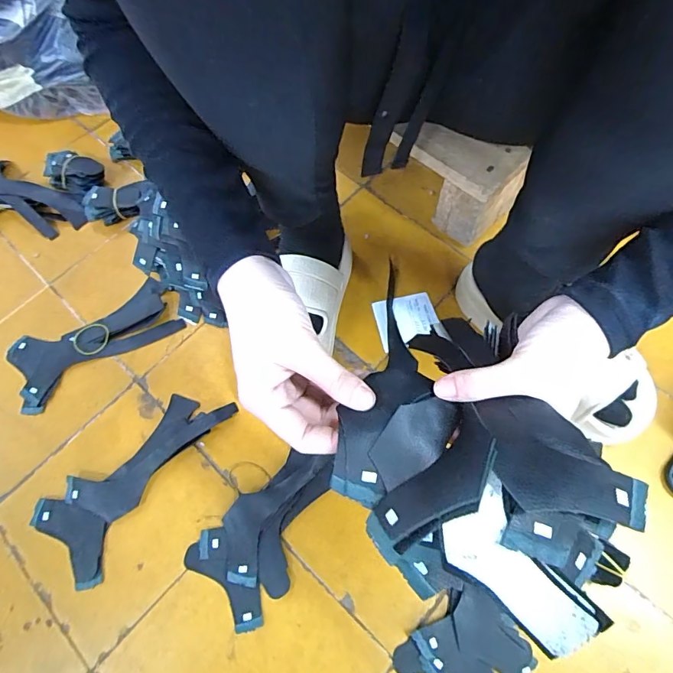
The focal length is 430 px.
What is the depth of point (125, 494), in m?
0.464
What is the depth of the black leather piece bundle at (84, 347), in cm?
53.6
